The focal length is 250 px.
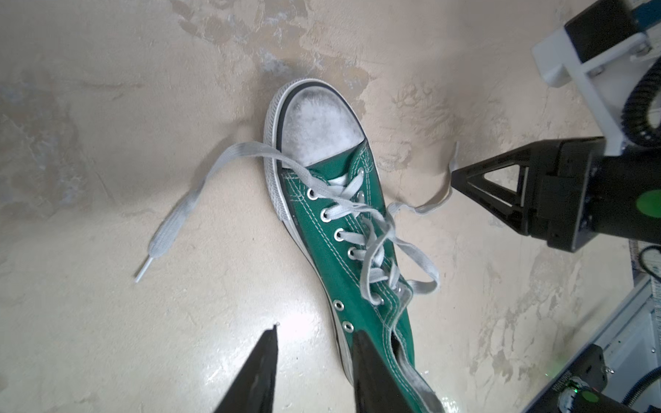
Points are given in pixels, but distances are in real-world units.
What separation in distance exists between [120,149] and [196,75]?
0.231 ft

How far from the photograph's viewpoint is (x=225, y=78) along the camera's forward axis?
182 mm

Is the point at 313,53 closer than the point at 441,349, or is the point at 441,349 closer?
the point at 313,53

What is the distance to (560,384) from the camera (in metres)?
0.379

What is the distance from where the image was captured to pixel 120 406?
0.162m

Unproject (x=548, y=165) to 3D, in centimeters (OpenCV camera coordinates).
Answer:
(15.3, -2.8, 18.4)

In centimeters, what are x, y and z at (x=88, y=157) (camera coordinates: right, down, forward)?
(-15.6, -2.9, 14.9)

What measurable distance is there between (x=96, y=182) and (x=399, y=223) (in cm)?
24.6

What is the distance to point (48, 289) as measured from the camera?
0.143 metres

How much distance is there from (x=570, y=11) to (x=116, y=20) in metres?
0.544

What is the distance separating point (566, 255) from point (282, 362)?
42.9cm

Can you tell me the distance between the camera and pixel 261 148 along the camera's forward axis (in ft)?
0.573

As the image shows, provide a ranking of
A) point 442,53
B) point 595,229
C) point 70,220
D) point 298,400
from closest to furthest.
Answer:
point 70,220 < point 595,229 < point 298,400 < point 442,53

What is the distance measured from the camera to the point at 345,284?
18.3cm

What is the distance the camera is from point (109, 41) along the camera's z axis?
0.495 feet

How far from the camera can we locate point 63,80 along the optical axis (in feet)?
0.467

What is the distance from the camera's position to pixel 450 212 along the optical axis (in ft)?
0.933

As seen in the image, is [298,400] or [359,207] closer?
[359,207]

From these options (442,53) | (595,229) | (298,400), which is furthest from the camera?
(442,53)

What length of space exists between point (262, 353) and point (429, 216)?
0.234 meters

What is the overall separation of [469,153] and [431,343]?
20.4 cm

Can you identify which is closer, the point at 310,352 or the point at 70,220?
the point at 70,220

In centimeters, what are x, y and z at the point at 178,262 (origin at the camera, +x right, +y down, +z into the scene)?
(-11.1, 3.8, 17.3)
